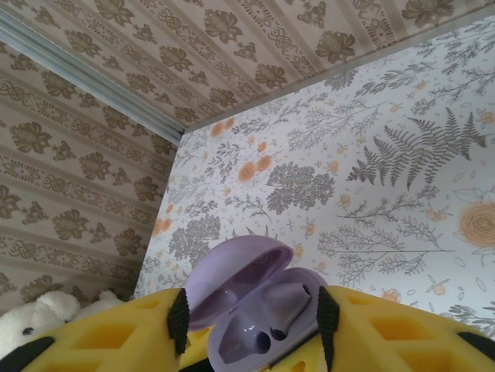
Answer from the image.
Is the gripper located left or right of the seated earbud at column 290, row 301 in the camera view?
Left.
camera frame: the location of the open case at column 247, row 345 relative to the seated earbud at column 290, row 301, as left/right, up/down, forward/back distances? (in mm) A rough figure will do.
14 mm to the left, 16 mm down, 2 mm forward.
